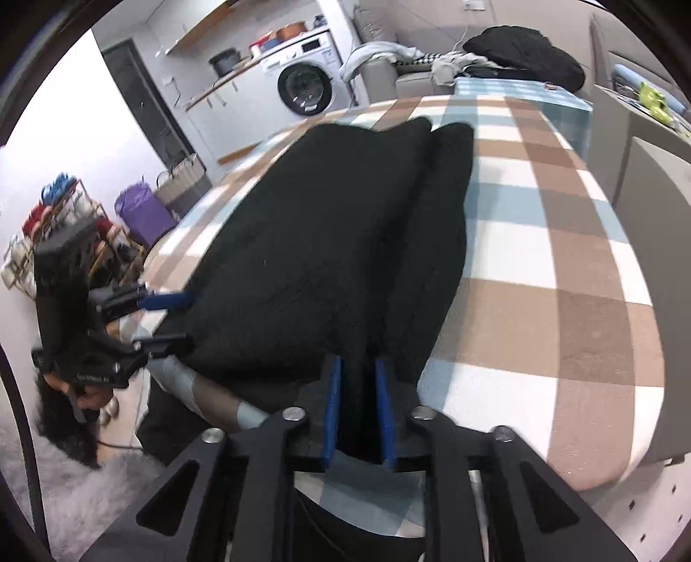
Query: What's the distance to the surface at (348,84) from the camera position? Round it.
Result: Maybe 142 centimetres.
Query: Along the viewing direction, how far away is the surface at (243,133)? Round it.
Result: 209 centimetres, roughly.
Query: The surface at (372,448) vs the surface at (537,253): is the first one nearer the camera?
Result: yes
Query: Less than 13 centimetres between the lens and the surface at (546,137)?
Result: no
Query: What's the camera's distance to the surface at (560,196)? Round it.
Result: Approximately 18 centimetres.
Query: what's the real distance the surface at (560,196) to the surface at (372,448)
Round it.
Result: It comes to 25 centimetres.
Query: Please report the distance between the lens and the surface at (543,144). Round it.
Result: The depth is 23 centimetres.
